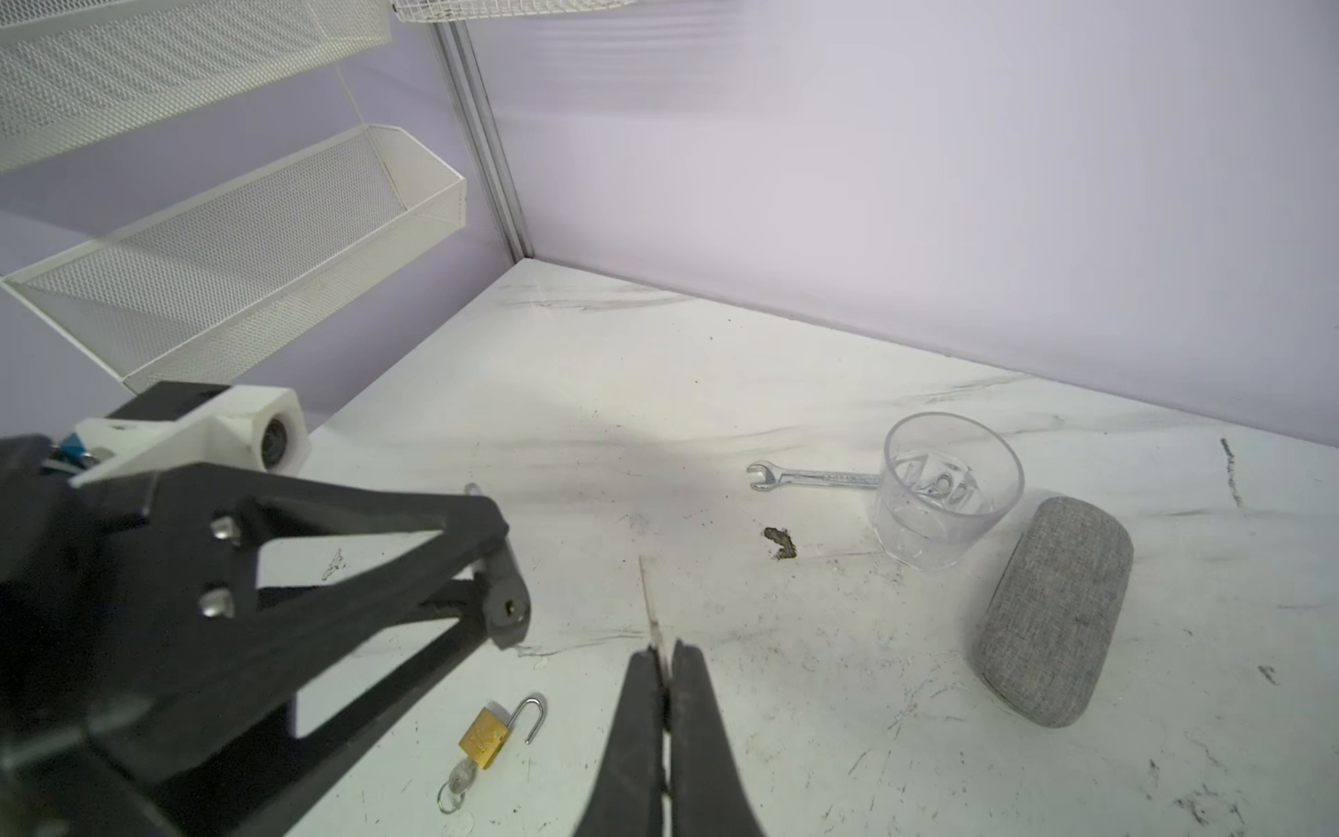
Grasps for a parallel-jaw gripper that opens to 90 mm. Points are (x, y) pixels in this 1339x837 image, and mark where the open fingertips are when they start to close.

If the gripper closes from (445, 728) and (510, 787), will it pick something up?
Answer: Yes

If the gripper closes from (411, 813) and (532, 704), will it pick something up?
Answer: Yes

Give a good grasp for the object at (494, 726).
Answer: [[452, 737], [500, 781]]

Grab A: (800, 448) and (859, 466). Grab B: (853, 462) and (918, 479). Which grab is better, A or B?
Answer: B

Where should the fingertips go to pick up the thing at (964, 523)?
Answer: [[864, 476], [1000, 545]]

